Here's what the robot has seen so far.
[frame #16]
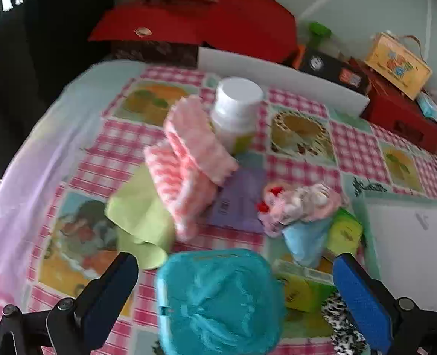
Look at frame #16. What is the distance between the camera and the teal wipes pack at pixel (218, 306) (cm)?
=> approx. 13.0 cm
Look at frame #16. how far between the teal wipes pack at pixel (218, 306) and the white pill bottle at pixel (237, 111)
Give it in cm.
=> approx. 19.1 cm
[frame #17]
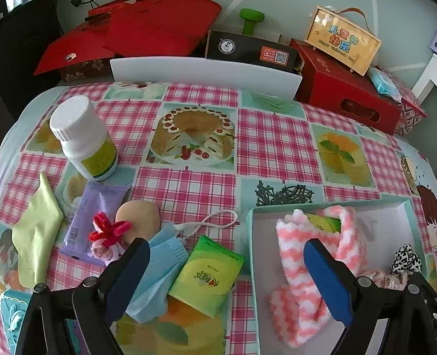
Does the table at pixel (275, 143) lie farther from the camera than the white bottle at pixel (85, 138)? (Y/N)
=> Y
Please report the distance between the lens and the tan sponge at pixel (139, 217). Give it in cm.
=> approx. 19.2 cm
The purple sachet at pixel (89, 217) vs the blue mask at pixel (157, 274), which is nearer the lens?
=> the blue mask
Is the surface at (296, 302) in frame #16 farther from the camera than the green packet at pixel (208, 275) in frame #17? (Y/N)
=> Y
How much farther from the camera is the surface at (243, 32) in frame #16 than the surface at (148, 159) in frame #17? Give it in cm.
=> 16.0 cm
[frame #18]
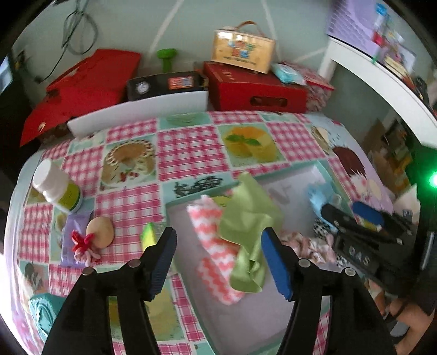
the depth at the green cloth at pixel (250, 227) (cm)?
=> approx. 19.0 cm
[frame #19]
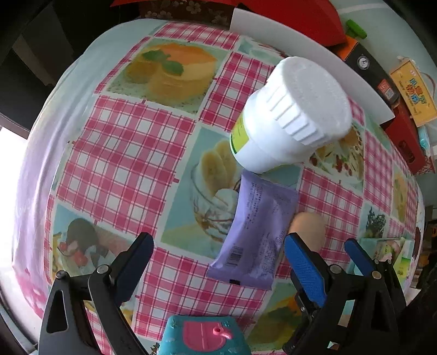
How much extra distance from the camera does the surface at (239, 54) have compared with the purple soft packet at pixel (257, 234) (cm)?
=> approx. 3.4 cm
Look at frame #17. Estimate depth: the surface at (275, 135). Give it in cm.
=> approx. 29.1 cm
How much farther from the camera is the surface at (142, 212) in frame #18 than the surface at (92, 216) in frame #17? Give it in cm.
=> 5.1 cm
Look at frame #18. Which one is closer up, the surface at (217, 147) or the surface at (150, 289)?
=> the surface at (150, 289)
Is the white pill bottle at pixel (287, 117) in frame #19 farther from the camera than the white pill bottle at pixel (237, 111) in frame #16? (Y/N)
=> N
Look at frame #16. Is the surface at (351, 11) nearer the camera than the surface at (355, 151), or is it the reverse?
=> the surface at (355, 151)
